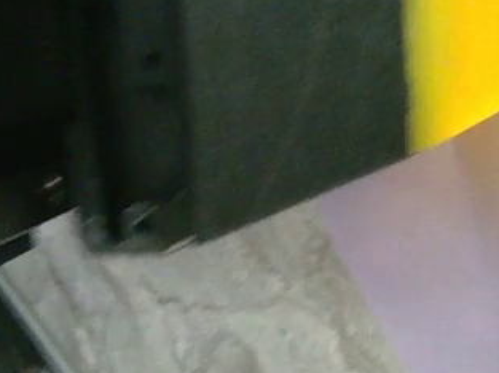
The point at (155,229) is 2.5 inches above the table.
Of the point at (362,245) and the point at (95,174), the point at (362,245) is lower.
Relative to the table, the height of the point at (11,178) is 3.2 inches.
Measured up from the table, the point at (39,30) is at 3.0 inches.
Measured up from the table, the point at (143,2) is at 2.5 inches.
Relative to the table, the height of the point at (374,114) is 1.8 inches.
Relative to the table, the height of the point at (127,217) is 2.6 inches.
